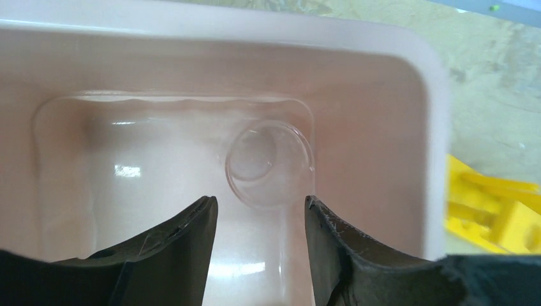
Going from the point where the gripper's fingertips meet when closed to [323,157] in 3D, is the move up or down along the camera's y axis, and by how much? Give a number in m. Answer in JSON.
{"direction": "up", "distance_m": 0.023}

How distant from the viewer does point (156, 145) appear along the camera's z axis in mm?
216

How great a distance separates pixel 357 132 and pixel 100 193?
193 mm

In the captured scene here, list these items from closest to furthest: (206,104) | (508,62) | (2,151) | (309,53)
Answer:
(309,53)
(2,151)
(206,104)
(508,62)

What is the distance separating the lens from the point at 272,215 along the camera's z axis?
24.8 centimetres

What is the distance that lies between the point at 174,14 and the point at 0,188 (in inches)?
5.38

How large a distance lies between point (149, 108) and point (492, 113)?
14.53 inches

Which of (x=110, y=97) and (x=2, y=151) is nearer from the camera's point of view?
(x=2, y=151)

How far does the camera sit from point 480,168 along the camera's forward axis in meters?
0.321

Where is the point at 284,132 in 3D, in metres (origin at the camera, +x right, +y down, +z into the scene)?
(0.008, -0.020, 0.242)

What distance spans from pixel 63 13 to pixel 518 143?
1.459 feet

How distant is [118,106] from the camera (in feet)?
0.646

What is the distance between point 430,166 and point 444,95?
1.18 inches

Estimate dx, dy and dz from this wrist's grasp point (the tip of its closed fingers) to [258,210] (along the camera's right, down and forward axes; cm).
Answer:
(-0.7, 2.4, 9.6)

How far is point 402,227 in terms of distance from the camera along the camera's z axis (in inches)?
5.02

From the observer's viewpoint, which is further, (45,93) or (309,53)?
(45,93)

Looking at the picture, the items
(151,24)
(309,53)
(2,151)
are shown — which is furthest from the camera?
(2,151)

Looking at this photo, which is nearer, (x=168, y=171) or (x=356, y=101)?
(x=356, y=101)

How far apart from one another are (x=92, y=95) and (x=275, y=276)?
209 millimetres

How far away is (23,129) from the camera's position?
15.2 cm

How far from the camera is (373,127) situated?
0.141m

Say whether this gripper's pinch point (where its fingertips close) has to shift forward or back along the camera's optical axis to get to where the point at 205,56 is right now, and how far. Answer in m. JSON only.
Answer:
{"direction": "back", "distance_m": 0.041}

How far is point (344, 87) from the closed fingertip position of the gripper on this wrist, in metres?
0.079

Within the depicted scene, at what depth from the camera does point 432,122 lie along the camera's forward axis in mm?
113

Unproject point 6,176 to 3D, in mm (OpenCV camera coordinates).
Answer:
(-141, 11, 143)

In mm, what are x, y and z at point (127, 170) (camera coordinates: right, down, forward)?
(-115, 12, 212)

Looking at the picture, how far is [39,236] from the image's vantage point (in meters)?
0.169
